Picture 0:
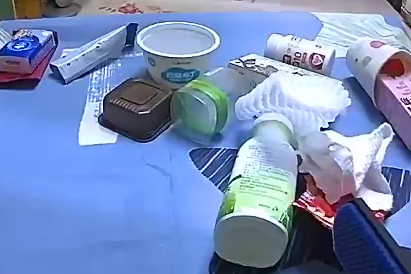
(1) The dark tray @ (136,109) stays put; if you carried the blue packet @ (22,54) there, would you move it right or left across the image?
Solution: Right.
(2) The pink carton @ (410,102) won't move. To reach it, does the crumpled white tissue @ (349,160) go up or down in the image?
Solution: Up.
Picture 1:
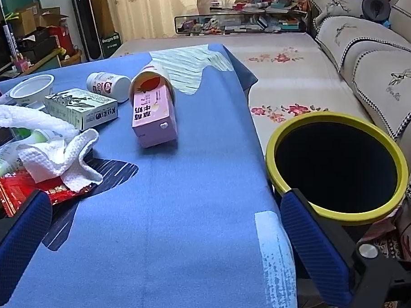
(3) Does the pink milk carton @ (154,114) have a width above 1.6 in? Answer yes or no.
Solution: Yes.
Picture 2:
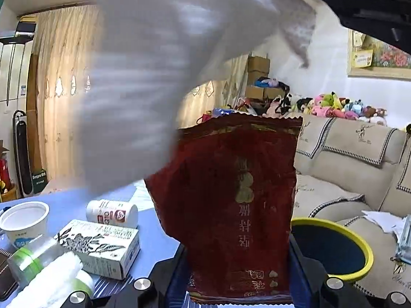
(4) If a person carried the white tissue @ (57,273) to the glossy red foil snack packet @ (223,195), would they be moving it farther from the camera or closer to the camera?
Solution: Closer.
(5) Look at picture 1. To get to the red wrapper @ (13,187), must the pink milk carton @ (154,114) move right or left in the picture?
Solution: Left.
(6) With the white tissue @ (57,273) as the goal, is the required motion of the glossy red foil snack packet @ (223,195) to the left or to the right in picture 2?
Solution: Left.
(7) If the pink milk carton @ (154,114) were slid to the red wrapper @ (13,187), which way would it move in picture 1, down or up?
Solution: Down.
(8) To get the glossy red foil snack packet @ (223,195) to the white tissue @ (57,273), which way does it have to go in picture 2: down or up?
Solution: Down.
